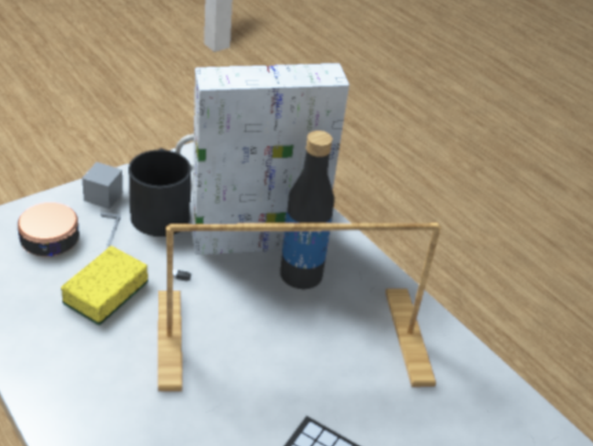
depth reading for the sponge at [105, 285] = 109.8 cm
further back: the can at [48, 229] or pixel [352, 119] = Pixel [352, 119]
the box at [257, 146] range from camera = 110.2 cm
